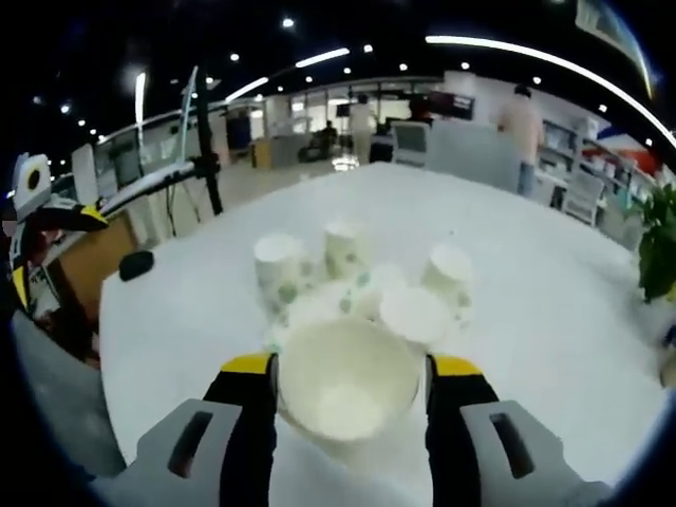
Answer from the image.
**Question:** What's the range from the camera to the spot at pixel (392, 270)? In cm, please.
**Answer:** About 20.1 cm

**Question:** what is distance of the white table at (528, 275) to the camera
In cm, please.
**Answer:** About 28.6 cm

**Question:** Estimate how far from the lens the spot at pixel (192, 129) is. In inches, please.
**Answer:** About 143.1 in

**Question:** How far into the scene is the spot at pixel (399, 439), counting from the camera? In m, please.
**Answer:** About 0.124 m

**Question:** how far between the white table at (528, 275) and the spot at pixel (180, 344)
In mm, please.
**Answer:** About 508 mm

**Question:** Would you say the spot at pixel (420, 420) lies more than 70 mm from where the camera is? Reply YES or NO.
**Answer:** YES

